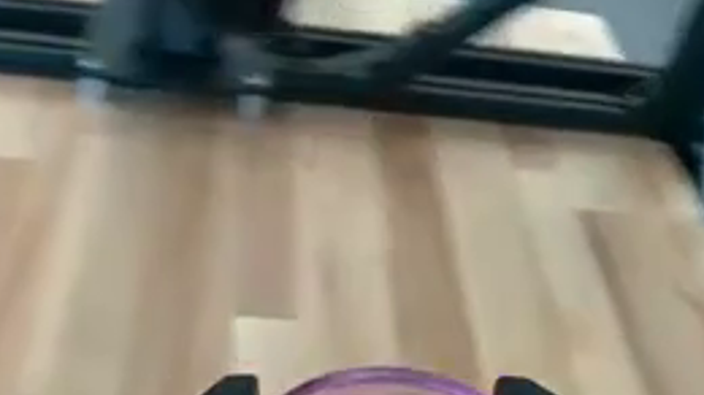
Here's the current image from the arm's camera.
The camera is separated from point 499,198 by 580 mm.
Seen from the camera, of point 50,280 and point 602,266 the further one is point 602,266.
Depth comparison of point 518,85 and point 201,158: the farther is point 518,85.
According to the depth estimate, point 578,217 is 579 mm from the camera.
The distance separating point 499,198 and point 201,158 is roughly 195 mm.
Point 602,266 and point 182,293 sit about 258 mm from each other.
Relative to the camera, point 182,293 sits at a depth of 469 mm.
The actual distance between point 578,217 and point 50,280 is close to 332 mm.
